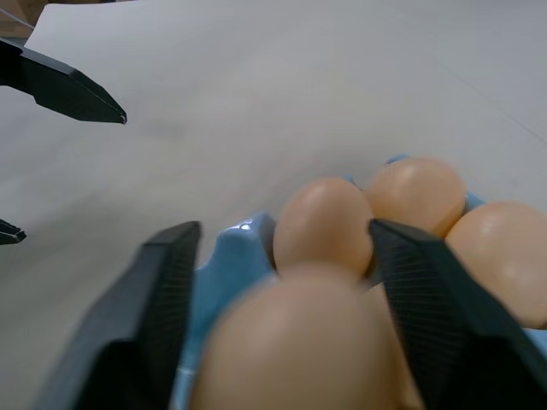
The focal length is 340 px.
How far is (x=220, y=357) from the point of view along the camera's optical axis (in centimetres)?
7.5

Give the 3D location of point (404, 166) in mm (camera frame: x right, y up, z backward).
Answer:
(59, 16, -146)

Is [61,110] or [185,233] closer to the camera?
[185,233]

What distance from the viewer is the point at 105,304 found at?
2.49 inches

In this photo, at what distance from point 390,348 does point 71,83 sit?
17.8 centimetres

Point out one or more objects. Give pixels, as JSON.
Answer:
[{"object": "egg", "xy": [300, 359]}]

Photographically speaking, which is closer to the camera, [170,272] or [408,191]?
[170,272]

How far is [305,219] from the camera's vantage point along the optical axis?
0.123 m

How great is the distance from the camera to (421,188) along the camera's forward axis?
0.457ft

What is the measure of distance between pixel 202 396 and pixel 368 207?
90mm

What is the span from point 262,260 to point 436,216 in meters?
0.072

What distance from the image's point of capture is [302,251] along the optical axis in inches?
4.73

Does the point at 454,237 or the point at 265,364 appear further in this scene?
the point at 454,237

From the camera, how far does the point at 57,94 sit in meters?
0.172

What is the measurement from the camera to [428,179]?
0.140 meters

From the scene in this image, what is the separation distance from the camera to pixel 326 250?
0.391 ft

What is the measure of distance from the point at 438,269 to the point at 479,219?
0.076 meters

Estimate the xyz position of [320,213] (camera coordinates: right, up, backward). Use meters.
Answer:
(0.019, -0.004, -0.122)
